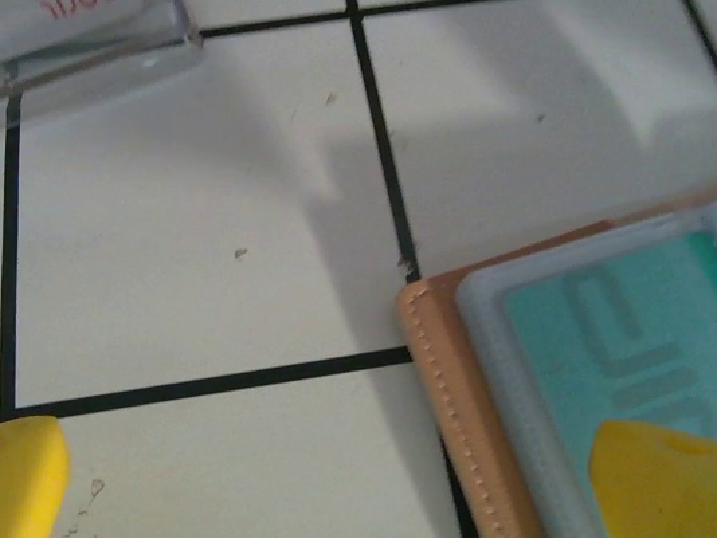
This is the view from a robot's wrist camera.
Input: You're looking through the wrist camera. How would you move to aim straight at the red-and-white card at <15, 10>?
Output: Left: 81 millimeters, up: 68 millimeters
Input: how far should the hand go to the side and up or down to be in front of the teal credit card at <623, 330>
Output: Right: 66 millimeters, up: 5 millimeters
Input: Distance from the jaw tips to the teal credit card at <623, 330> along the approach axis?
Output: ~29 millimeters
Input: How far ahead of your fingertips is the red-and-white card at <15, 10>, counting only the way the gripper faces?
Output: ~80 millimeters
